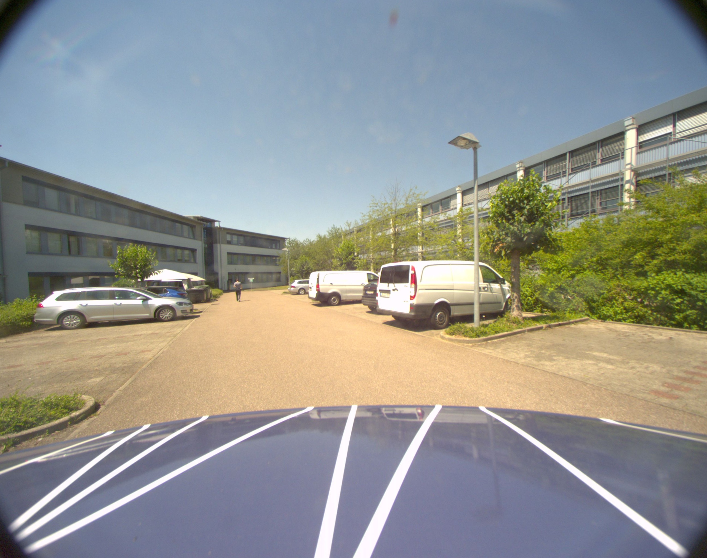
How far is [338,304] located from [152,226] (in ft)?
84.8

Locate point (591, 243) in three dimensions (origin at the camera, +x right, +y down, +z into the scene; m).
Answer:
(8.23, -1.32, 8.65)

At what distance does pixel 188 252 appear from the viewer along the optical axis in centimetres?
3229

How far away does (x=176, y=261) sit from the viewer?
30172mm

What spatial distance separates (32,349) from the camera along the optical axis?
671 centimetres

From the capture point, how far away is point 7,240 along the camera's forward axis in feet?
51.3

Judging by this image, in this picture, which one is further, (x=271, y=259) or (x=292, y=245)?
(x=271, y=259)

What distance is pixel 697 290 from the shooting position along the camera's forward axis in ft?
18.4

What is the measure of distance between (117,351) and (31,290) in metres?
18.9

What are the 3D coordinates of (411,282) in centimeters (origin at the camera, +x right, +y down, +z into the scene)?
(144, 1, 630)

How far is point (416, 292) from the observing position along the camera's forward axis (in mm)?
6294

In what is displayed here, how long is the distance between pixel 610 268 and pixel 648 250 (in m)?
1.42

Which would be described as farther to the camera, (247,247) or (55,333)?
(247,247)

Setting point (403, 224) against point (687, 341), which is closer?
point (687, 341)

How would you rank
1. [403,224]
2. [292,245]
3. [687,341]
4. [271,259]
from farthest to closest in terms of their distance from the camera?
[271,259] > [292,245] > [403,224] > [687,341]

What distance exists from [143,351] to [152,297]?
227 inches

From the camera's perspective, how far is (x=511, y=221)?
6.26m

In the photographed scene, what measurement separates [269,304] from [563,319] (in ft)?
48.7

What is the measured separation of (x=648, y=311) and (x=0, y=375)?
48.5ft

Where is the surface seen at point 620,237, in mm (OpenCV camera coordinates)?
(8402, -1380, 7854)

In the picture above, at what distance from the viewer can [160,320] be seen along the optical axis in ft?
32.2

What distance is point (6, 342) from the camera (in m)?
7.67

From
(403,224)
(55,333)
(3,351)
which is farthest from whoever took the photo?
(403,224)
